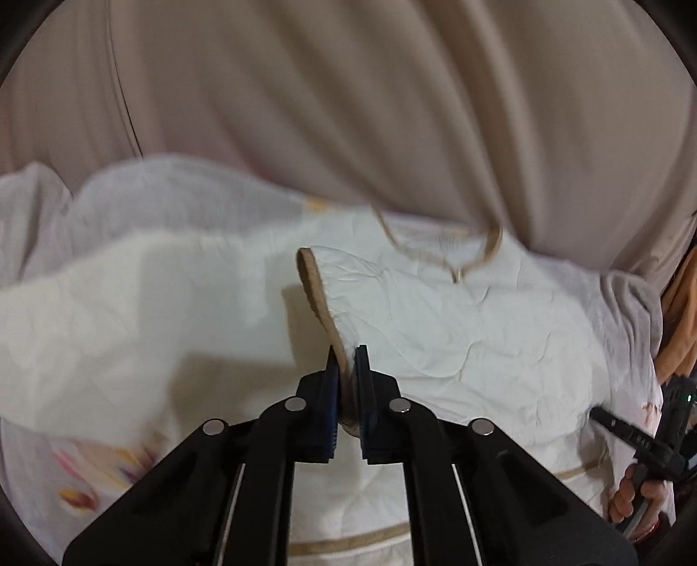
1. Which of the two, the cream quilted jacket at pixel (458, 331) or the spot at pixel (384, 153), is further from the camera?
spot at pixel (384, 153)
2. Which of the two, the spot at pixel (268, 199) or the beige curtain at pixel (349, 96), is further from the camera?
spot at pixel (268, 199)
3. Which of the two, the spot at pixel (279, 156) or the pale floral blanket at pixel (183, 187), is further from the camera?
spot at pixel (279, 156)
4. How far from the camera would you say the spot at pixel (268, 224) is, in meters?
0.294
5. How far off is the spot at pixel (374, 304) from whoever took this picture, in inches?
8.9
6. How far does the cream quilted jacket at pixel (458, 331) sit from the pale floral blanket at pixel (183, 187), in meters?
0.330
